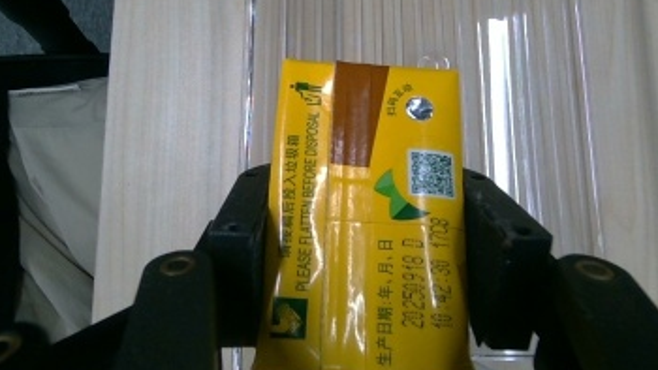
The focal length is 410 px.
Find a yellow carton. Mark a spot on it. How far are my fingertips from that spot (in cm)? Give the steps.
Where the fingertips would meet: pixel (351, 189), depth: about 11.2 cm
Yellow carton: pixel (365, 314), depth: about 6.6 cm
Forward = object depth - fingertip depth = 6.6 - 11.2 = -4.6 cm
Right of the fingertips: about -0.1 cm
Down from the fingertips: about 1.8 cm
Distance = sqrt(forward^2 + right^2 + down^2) = sqrt((-4.6)^2 + (-0.1)^2 + 1.8^2) = 4.9 cm
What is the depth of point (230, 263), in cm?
6.4
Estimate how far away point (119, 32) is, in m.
0.21
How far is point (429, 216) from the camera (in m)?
0.07
